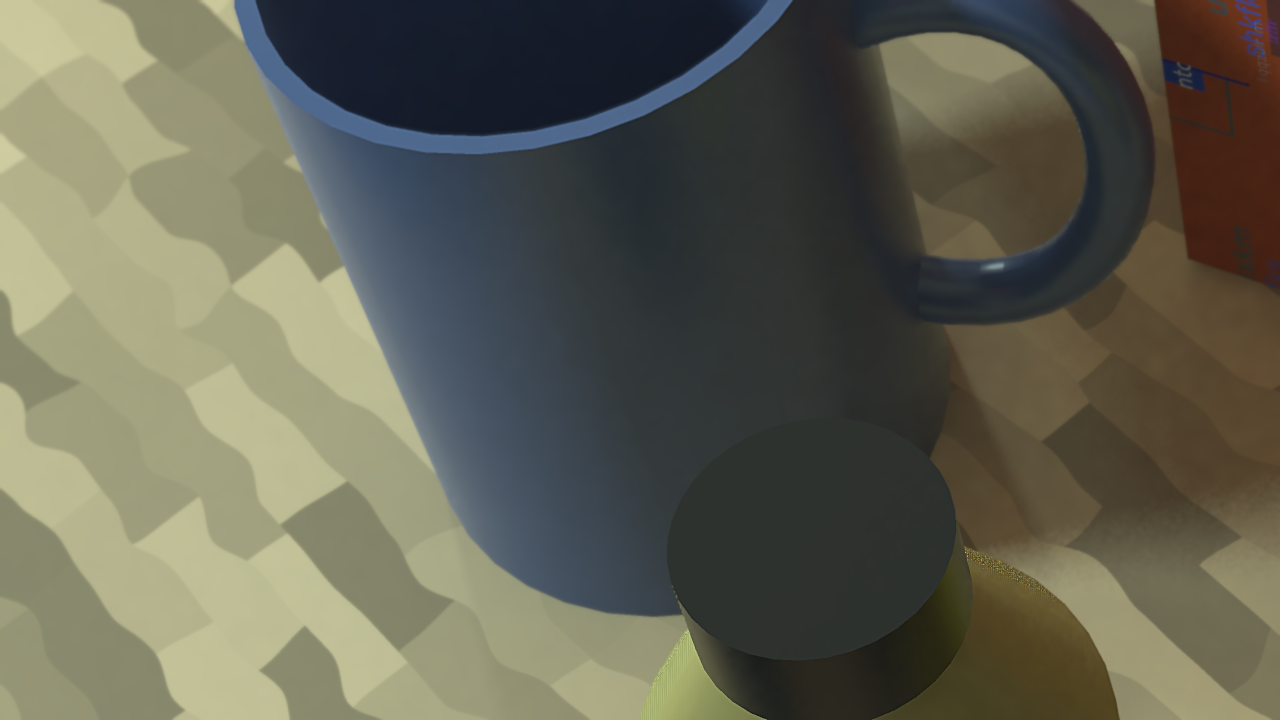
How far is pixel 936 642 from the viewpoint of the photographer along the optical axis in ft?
1.096

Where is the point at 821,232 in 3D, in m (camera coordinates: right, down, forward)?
(0.025, -0.017, 0.449)

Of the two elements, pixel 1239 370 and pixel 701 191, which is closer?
pixel 701 191

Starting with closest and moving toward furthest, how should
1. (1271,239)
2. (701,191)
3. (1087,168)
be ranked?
(701,191), (1087,168), (1271,239)

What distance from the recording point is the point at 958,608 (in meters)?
0.336

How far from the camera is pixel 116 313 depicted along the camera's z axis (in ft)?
1.834

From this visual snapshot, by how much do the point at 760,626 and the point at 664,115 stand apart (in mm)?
103

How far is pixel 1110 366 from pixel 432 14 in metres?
0.117

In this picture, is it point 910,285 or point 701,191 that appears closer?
point 701,191

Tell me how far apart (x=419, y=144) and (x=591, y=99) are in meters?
0.107

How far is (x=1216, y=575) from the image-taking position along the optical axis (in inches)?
18.92

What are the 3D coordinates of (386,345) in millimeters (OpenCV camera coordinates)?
(-37, -2, 475)

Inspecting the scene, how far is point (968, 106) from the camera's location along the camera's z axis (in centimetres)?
54.7

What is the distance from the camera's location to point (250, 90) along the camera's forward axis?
58.5 cm

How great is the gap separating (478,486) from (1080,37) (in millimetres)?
114

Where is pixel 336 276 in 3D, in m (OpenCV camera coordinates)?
(-0.051, -0.014, 0.554)

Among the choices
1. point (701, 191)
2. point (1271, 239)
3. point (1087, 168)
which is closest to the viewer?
point (701, 191)

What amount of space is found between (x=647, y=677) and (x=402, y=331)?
0.068 meters

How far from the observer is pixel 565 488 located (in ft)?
1.554

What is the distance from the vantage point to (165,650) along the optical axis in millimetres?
513

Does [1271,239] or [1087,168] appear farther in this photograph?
[1271,239]

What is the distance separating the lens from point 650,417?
0.458 meters

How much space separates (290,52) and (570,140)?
6.2cm
